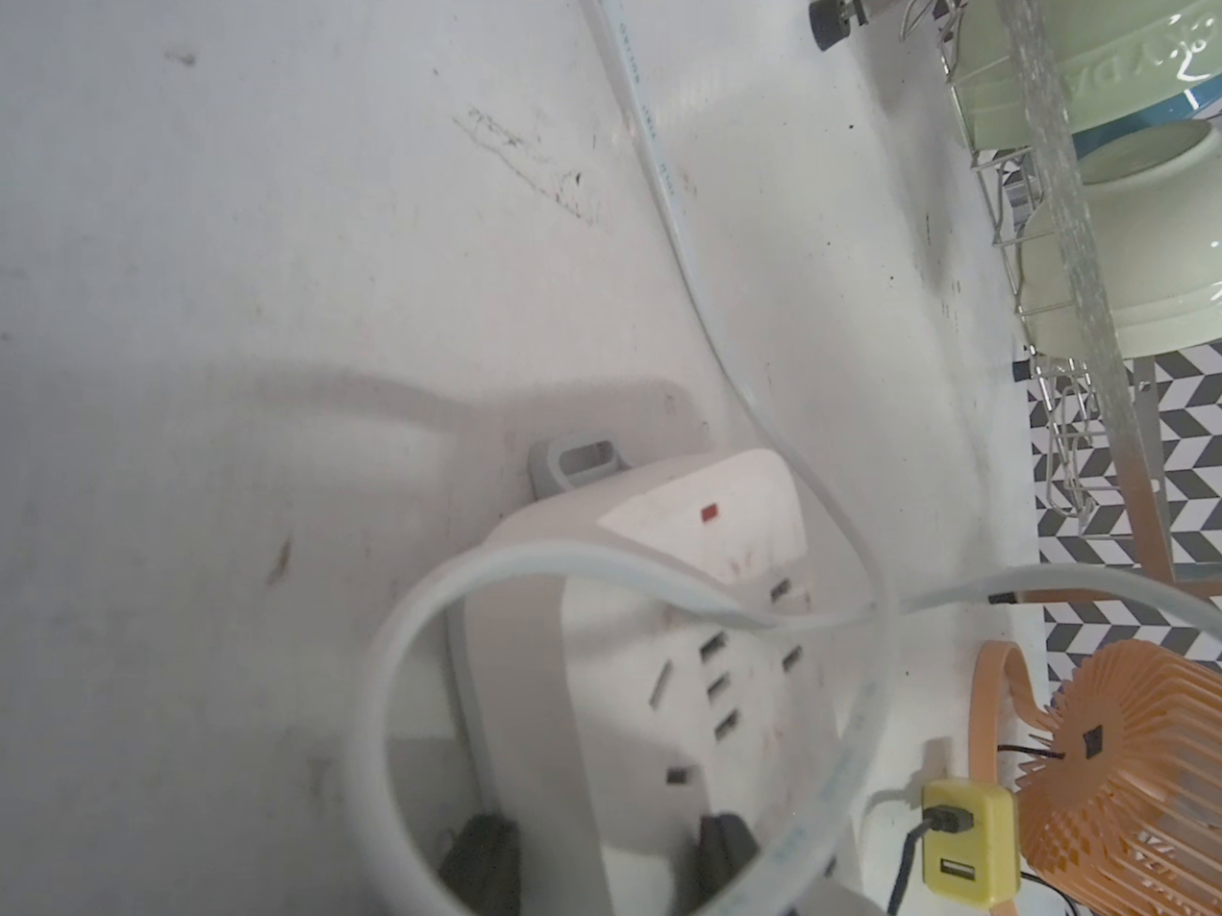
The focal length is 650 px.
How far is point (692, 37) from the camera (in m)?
0.183
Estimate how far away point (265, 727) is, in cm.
8.2
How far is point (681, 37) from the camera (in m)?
0.178
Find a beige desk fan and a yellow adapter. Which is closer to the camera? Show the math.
Beige desk fan: pixel (1183, 811), depth ≈ 29.0 cm
Yellow adapter: pixel (971, 863), depth ≈ 25.9 cm
Compare the depths: 25.9 < 29.0
Closer to the camera: yellow adapter
